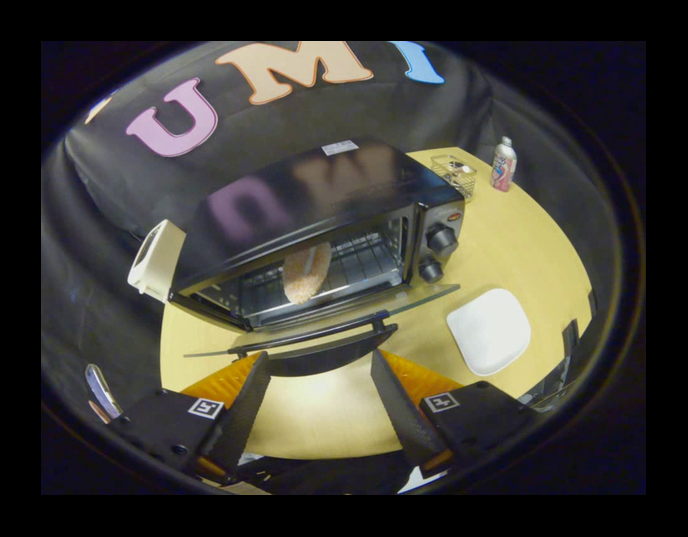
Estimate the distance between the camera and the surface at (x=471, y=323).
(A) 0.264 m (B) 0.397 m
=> (A) 0.264 m
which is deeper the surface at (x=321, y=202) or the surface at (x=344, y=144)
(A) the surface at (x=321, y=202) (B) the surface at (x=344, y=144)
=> (B) the surface at (x=344, y=144)
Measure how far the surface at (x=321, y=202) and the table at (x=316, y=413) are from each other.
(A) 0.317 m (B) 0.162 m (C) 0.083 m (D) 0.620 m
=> (A) 0.317 m
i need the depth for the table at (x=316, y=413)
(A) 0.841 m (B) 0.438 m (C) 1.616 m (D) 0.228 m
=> (D) 0.228 m
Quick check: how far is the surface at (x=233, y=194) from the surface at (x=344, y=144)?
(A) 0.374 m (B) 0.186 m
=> (B) 0.186 m
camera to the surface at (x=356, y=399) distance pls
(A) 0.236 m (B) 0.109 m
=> (A) 0.236 m
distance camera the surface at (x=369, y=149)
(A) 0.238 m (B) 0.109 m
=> (A) 0.238 m
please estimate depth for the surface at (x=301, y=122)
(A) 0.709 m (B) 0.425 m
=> (B) 0.425 m
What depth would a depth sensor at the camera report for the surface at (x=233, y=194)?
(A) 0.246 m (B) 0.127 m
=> (A) 0.246 m
